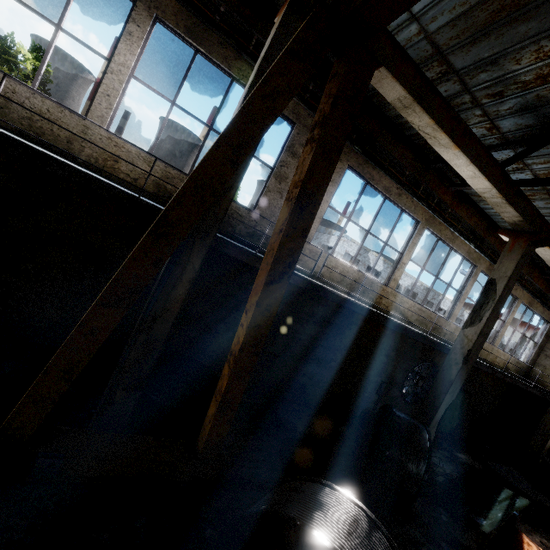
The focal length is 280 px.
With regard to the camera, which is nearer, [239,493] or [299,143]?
[239,493]

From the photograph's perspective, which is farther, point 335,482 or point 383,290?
point 383,290

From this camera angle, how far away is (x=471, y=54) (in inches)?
219

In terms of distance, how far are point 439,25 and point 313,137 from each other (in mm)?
4868

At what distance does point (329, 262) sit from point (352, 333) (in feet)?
9.53

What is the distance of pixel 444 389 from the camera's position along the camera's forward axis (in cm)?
767

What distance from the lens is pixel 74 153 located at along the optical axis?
18.9 ft

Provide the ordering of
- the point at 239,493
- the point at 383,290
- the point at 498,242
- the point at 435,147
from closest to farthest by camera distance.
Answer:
the point at 239,493 → the point at 435,147 → the point at 383,290 → the point at 498,242

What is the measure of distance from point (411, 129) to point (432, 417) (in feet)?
27.8

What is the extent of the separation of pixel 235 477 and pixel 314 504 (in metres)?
3.06

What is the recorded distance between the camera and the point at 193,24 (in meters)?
5.99

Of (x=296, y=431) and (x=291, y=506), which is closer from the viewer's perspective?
(x=291, y=506)

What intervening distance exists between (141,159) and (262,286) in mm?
4828

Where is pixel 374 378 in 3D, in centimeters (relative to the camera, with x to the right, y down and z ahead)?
(393, 410, 1088)

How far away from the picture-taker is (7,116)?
17.2ft

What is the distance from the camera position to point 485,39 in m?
5.18

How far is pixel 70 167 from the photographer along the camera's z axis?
381 centimetres

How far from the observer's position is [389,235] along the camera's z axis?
955 centimetres

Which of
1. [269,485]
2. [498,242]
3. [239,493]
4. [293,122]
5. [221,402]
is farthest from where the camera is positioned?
[498,242]

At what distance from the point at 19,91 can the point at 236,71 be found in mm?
4365

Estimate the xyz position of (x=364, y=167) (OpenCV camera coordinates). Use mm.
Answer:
(2758, -3312, 8445)

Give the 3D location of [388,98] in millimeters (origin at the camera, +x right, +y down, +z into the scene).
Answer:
(2148, -3356, 5227)

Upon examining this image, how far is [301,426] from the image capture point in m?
8.15
